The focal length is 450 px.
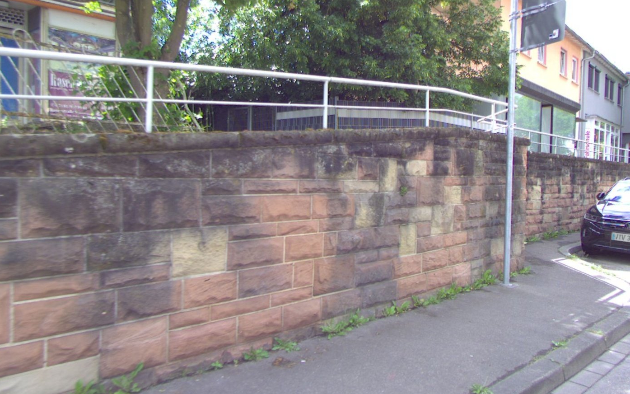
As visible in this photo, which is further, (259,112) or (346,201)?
(259,112)

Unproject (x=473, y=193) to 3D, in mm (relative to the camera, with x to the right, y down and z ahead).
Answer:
(1874, -42, 5339)

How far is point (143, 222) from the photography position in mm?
2676

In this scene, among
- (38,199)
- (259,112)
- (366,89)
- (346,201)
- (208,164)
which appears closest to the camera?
(38,199)

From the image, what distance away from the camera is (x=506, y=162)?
19.3 ft

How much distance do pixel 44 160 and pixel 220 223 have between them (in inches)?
44.5

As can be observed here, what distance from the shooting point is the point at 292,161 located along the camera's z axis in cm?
345

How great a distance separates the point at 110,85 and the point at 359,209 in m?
3.21

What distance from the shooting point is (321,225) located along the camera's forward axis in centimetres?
371

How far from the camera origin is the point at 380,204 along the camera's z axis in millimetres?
4127

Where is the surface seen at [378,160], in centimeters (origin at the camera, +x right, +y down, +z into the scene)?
(58, -33, 412)

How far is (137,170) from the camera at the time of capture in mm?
2661

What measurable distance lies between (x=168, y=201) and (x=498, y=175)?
14.6 feet

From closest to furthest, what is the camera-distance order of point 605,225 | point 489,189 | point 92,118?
1. point 92,118
2. point 489,189
3. point 605,225

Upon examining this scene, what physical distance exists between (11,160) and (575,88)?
25.3m

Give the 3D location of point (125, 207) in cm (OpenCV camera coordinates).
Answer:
(-111, 6, 262)

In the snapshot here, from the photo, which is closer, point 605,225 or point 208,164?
point 208,164

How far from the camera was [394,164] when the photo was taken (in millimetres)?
4291

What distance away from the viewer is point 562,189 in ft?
35.1

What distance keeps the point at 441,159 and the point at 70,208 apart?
366 cm

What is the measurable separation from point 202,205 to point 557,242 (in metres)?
8.55

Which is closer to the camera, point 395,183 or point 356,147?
point 356,147

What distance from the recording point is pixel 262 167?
127 inches
